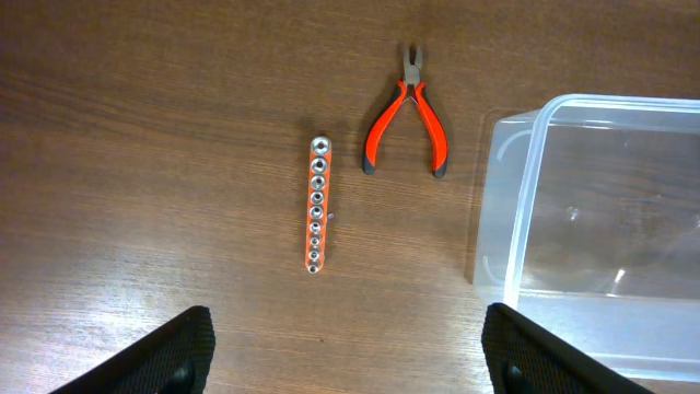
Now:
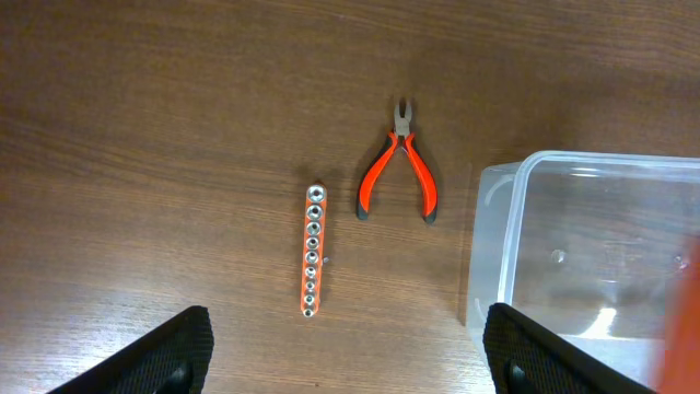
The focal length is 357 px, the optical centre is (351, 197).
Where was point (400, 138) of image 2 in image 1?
[410, 87]
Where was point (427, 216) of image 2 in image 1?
[436, 171]
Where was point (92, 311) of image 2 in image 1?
[95, 267]
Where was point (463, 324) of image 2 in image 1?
[470, 282]
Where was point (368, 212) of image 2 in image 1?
[374, 167]
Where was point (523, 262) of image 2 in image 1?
[536, 219]
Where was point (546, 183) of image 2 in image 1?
[563, 135]
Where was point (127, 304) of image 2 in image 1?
[130, 261]
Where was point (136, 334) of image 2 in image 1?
[140, 290]
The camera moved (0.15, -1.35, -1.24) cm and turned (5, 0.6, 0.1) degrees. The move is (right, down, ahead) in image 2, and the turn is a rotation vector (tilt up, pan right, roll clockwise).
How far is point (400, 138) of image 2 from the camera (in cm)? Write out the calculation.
Same point in image 1: (410, 87)
Lens distortion: small
Corrected for the turn = (410, 87) rotated by (-5, -0.6, -0.1) degrees = (405, 120)
Shift in y = 120 − 138 = -18 px
Pixels from centre = 120 − 197 = -77 px
Depth = (focal length × move down − pixels from centre × move ahead) / shift = (357 × (-1.35) − (-77) × (-1.24)) / (-18) = (-481.95 − 95.48) / (-18) = -577.43 / (-18) = 32.1 cm
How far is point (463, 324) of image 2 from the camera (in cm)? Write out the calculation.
Same point in image 1: (470, 282)
Lens distortion: small
Corrected for the turn = (470, 282) rotated by (-5, -0.6, -0.1) degrees = (469, 315)
Shift in y = 315 − 324 = -9 px, too small to triangulate
Estimated depth ≈ 34.2 cm
